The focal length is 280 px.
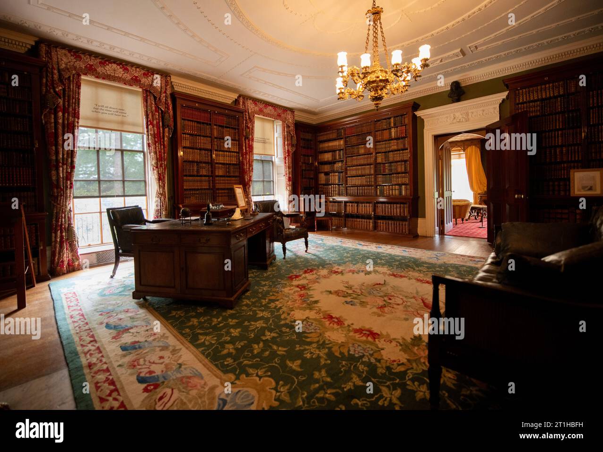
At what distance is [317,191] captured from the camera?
363 inches

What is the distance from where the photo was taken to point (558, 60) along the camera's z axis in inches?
203

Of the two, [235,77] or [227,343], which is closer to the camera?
[227,343]

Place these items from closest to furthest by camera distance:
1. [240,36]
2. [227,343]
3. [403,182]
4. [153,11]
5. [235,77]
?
[227,343]
[153,11]
[240,36]
[235,77]
[403,182]

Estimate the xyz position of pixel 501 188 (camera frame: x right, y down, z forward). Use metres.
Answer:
(3.81, -0.72, 5.41)

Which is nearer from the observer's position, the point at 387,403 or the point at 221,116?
the point at 387,403

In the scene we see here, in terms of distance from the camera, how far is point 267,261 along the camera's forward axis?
4438 millimetres

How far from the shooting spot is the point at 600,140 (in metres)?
4.69

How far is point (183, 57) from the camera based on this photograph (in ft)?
16.8

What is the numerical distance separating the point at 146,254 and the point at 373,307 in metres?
2.47

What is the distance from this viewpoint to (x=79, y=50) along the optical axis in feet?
15.1

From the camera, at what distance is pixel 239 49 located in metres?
5.00

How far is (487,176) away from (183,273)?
244 inches

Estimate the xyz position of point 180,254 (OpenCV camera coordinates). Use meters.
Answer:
(-1.26, 0.29, 2.95)

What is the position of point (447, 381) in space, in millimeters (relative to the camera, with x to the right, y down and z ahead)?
(912, 971, 1768)

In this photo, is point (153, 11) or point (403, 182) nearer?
point (153, 11)

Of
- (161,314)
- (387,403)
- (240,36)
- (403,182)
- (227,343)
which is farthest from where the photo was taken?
(403,182)

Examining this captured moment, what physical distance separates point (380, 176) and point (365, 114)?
174 centimetres

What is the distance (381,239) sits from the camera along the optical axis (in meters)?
6.78

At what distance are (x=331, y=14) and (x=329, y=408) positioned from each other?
4741mm

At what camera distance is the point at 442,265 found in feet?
14.3

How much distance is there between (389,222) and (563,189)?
3.42 m

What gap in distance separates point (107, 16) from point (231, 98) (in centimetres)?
314
